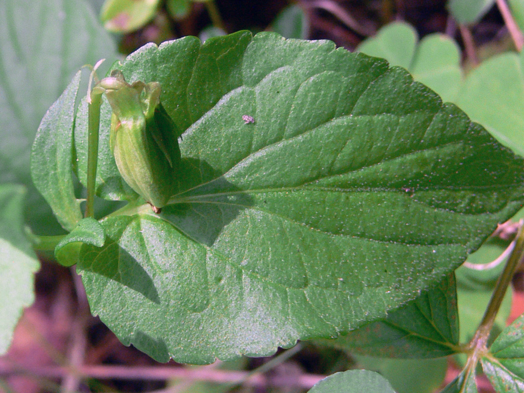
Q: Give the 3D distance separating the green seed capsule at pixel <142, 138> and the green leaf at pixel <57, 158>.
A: Around 1.2 cm.
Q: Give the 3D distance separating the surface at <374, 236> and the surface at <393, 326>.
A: Around 1.3 cm.
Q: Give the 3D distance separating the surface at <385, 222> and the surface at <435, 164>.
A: Around 0.7 cm.
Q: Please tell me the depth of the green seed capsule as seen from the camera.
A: Around 5.7 cm.
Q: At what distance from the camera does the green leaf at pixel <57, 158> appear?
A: Around 6.4 cm.
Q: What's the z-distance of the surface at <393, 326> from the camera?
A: Around 7.1 cm.
